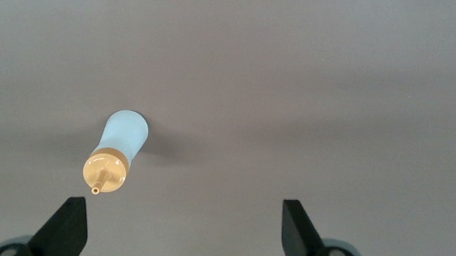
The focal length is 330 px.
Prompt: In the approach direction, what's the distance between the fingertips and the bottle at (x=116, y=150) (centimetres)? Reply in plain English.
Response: Projected onto the approach axis, the distance from the fingertips to the bottle at (x=116, y=150) comes to 25.6 cm.

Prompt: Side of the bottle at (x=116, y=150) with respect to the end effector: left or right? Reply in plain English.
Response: Compared with the jaws, the bottle at (x=116, y=150) is off to the left.

